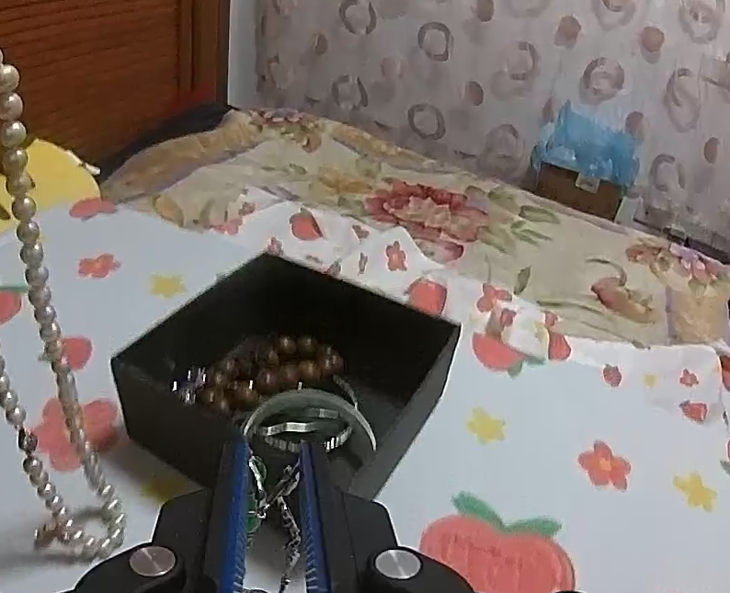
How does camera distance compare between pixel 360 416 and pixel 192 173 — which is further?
pixel 192 173

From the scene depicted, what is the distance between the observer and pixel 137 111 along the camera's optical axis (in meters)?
1.20

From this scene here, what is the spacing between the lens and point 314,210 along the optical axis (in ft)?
3.48

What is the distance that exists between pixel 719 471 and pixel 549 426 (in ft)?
0.42

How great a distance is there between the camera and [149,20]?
1.13m

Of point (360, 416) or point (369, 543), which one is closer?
point (369, 543)

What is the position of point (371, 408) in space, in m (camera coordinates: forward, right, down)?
(0.315, 0.005, 0.063)

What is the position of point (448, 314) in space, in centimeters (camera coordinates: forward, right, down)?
(85.8, 12.7, 2.7)

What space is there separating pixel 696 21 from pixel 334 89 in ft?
4.77

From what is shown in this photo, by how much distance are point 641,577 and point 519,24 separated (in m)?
1.98

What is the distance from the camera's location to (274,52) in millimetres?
2223

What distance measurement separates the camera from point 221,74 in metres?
2.27

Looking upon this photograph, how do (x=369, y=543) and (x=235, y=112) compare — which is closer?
(x=369, y=543)

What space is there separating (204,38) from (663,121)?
1550mm

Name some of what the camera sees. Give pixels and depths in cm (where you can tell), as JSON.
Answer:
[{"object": "necklace", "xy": [2, 282]}, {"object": "black box", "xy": [425, 383]}, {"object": "silver bangle", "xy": [305, 416]}, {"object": "white strawberry-print sheet", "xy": [599, 503], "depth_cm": 27.8}, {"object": "thin silver chain", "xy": [292, 538]}, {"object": "brown bead bracelet", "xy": [278, 365]}]

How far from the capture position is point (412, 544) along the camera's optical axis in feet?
0.81

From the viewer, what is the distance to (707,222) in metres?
1.80

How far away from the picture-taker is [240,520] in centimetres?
8.6
